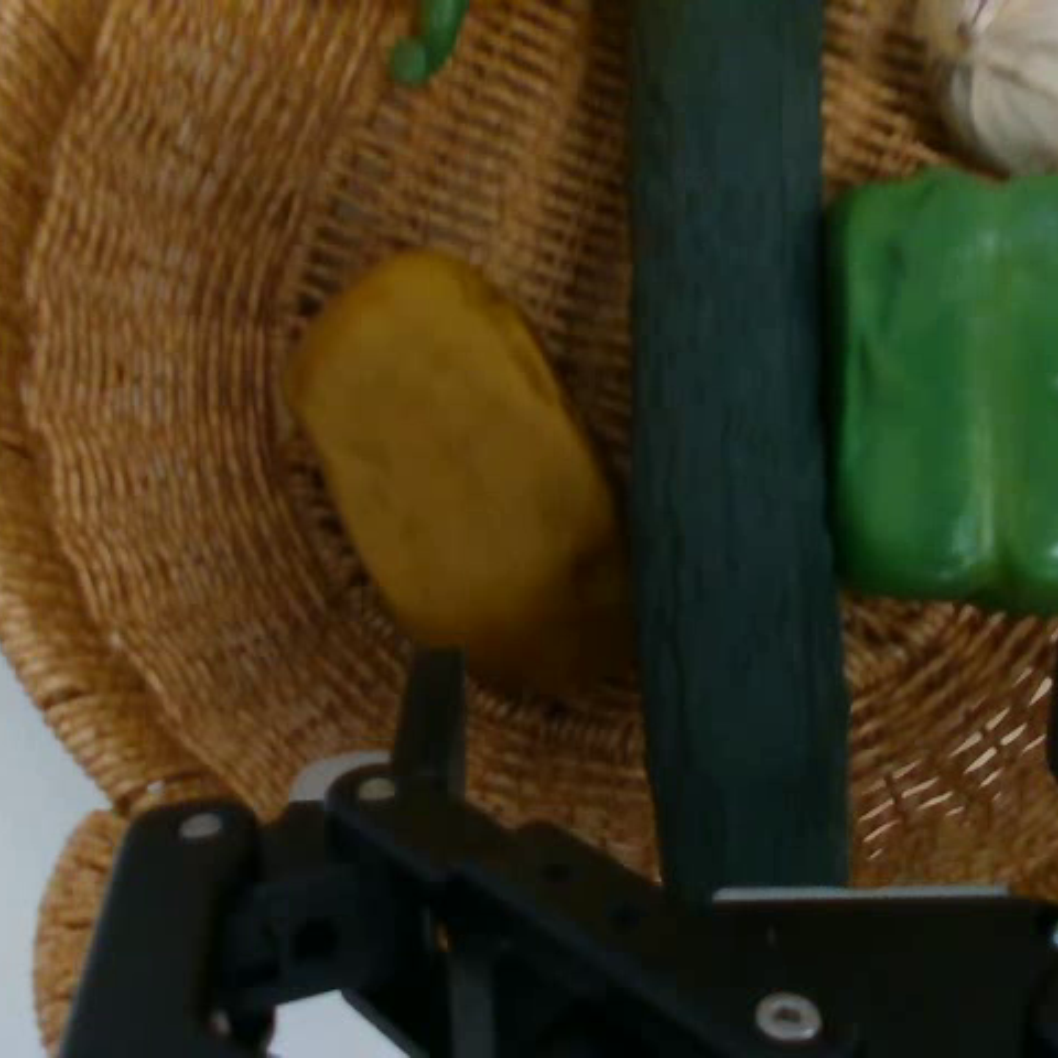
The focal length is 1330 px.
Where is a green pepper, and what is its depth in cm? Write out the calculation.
Location: (1017, 320)
Edge pixels: (1016, 181), (1016, 609)
Apparent span = 609 - 181 = 428 px
Actual span ~ 7.5 cm
Depth = focal length * actual span / apparent span = 1330 * 7.5 / 428 = 23.3 cm
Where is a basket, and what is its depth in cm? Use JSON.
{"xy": [162, 177], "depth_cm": 27.7}
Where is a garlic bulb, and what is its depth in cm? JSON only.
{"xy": [1048, 78], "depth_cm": 26.1}
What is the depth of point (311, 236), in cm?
29.9
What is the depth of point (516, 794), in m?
0.281
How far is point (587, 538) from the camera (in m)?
0.245
